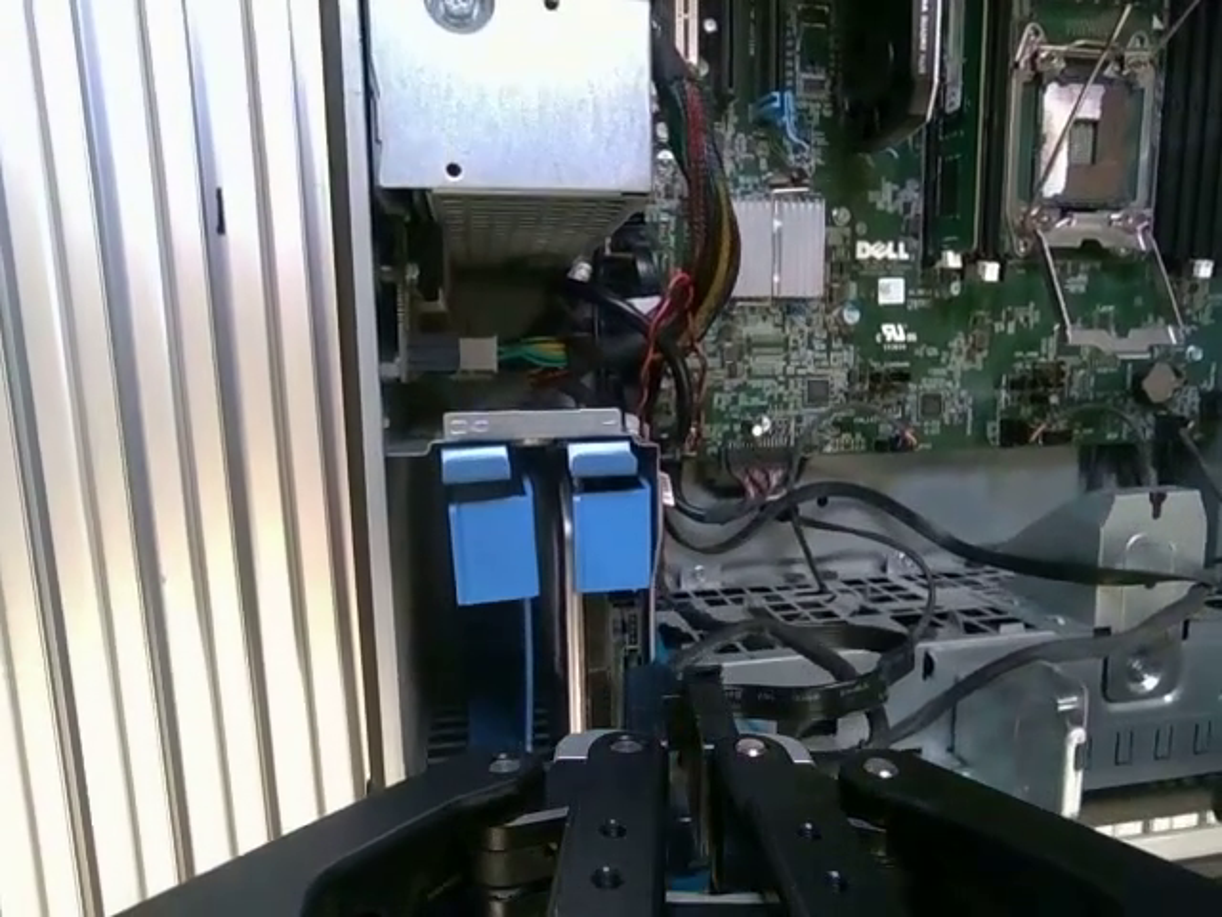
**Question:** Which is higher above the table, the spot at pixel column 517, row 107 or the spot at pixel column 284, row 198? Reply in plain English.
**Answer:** It's the spot at pixel column 517, row 107.

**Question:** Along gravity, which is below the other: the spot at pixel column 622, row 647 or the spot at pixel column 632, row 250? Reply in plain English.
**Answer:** It's the spot at pixel column 632, row 250.

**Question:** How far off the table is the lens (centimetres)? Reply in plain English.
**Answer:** The camera is at 34.0 cm.

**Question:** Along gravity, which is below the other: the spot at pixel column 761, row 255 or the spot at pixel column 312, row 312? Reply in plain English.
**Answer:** The spot at pixel column 312, row 312 is lower.

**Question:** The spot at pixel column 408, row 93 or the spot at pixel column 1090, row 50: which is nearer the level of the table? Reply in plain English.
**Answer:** It's the spot at pixel column 1090, row 50.

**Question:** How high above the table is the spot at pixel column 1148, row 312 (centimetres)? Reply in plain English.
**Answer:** Its height is 1.6 cm.

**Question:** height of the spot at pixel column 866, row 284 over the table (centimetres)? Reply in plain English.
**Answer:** It's 1.7 cm up.

